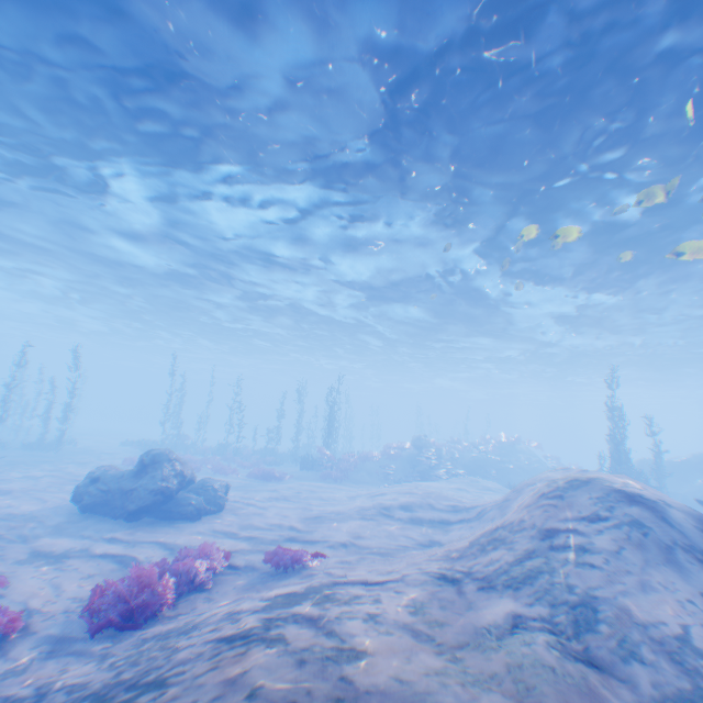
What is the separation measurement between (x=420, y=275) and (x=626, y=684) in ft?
61.6

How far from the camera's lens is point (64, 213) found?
57.3 ft

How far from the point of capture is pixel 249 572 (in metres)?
8.31

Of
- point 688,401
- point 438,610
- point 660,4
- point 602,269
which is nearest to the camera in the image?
point 438,610

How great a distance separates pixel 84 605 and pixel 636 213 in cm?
1983

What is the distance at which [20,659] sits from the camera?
5031mm

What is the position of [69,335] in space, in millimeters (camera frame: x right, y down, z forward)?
(-40930, -2314, 51062)

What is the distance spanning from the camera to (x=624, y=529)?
5336 mm

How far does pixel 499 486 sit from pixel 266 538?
16209 mm

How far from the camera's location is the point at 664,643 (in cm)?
360

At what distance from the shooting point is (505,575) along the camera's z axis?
16.4 feet

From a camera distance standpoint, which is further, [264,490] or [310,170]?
[264,490]

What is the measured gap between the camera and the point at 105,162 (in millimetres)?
13406

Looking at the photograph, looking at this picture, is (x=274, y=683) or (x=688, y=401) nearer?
(x=274, y=683)

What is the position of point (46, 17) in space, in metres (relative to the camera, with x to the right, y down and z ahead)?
(-7.36, -8.07, 8.48)

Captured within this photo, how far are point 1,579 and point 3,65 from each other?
1319 centimetres

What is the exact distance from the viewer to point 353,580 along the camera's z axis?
19.8 ft

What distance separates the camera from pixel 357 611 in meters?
4.52

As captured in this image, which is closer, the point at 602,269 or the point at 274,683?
the point at 274,683

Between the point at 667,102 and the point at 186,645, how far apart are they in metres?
15.0

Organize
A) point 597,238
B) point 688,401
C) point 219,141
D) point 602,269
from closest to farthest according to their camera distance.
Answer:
point 219,141 < point 597,238 < point 602,269 < point 688,401

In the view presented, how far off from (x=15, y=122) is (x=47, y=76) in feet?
10.6

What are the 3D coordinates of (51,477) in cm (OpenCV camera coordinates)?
(-1456, 609, 1703)
